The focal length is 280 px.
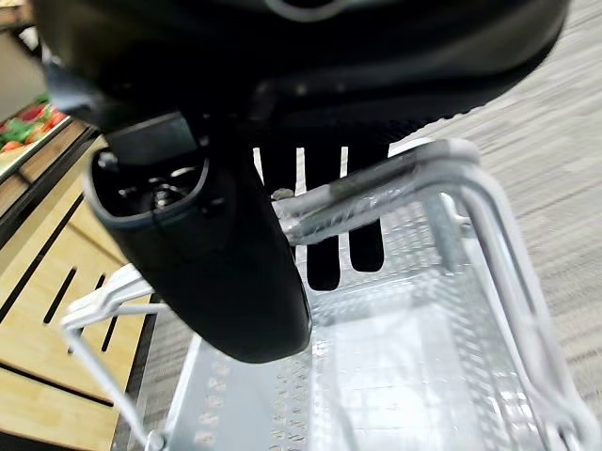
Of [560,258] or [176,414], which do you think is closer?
[176,414]

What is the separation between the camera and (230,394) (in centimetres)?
29.5

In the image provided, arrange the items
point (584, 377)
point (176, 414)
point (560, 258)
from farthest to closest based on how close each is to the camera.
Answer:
point (560, 258) → point (584, 377) → point (176, 414)

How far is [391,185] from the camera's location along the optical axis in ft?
0.24

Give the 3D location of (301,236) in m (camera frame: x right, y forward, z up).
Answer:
(0.000, 0.085, -0.001)

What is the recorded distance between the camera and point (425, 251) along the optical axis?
367 millimetres

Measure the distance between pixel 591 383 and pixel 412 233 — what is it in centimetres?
51.7

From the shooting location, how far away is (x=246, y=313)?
0.204 ft

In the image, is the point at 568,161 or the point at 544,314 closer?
the point at 544,314

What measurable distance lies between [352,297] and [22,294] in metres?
0.86

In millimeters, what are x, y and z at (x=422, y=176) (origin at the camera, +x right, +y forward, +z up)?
(32, 74, 15)

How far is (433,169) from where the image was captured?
0.242ft

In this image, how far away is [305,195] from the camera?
83mm

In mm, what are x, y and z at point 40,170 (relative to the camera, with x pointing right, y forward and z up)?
(-833, 908, 203)

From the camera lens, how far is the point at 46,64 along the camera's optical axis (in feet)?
0.16

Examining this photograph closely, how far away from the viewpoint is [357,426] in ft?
1.03

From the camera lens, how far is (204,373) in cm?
27.5

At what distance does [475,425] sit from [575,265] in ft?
2.04

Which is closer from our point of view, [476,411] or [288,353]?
[288,353]

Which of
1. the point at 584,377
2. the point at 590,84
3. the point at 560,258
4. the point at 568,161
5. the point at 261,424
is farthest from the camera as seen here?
the point at 590,84

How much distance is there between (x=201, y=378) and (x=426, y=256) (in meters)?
0.30

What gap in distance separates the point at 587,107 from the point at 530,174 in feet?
1.28

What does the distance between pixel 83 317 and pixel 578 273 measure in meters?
0.90
